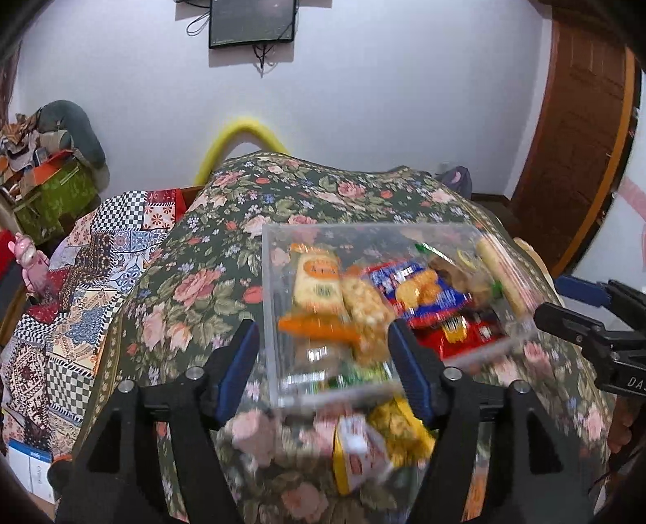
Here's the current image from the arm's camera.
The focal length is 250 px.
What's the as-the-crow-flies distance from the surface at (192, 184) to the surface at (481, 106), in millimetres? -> Roughly 1913 millimetres in a straight line.
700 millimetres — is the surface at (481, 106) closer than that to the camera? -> no
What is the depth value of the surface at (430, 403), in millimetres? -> It's roughly 63 millimetres from the lens.
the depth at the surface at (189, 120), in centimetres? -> Looks like 100.7 centimetres.
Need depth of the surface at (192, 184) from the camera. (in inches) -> About 49.2 inches from the camera.
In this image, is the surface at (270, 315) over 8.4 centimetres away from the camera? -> yes
